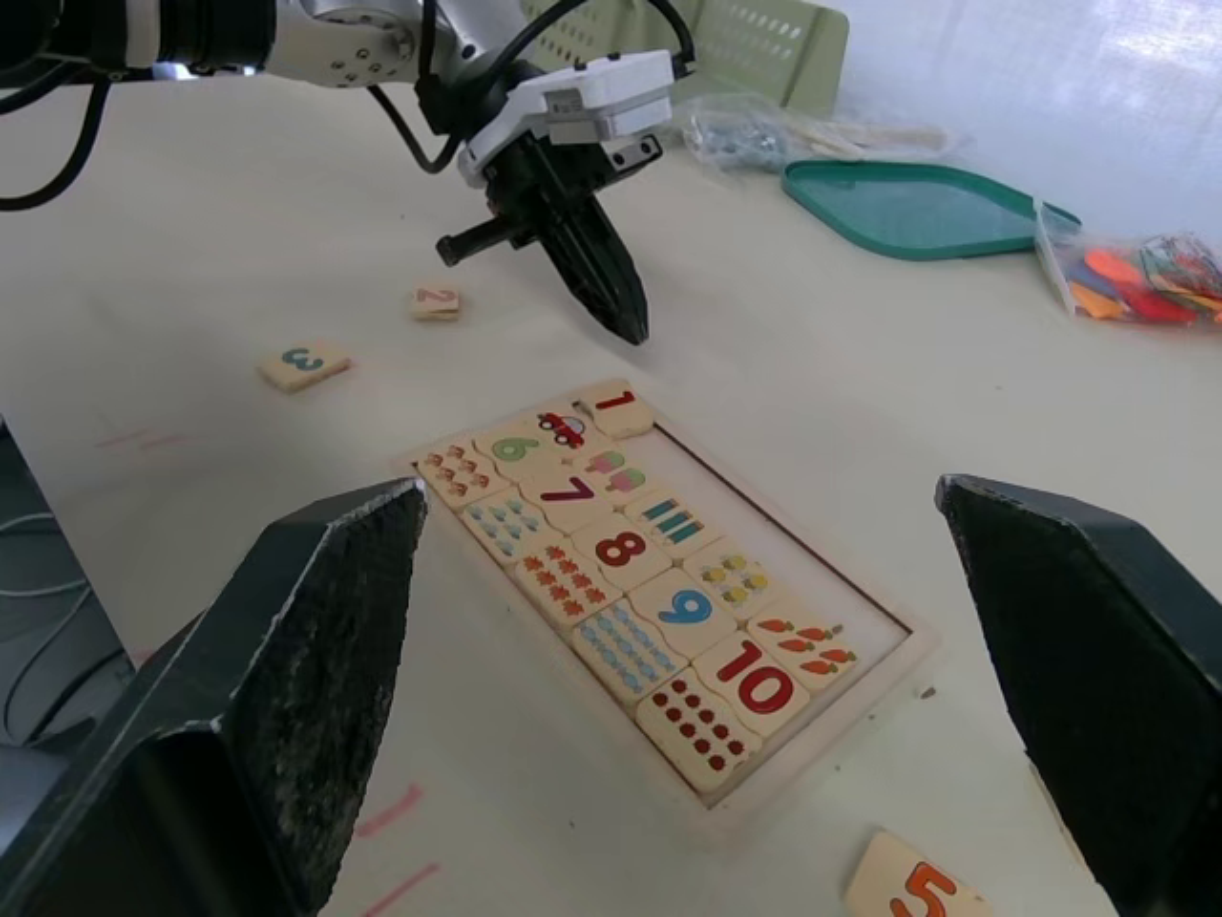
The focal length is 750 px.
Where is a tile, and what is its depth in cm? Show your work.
Position in the image: (684, 717)
Endpoints: (655, 692), (734, 770)
Span in pixels = sqrt((734 - 655)**2 + (770 - 692)**2) = 111 px
True span ~ 3.5 cm
Depth = focal length * true span / span in pixels = 750 * 3.5 / 111 = 23.6 cm
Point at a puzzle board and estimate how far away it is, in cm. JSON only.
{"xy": [728, 654], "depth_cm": 26.8}
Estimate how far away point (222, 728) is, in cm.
5.6
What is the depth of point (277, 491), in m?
0.305
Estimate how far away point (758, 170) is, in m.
0.655
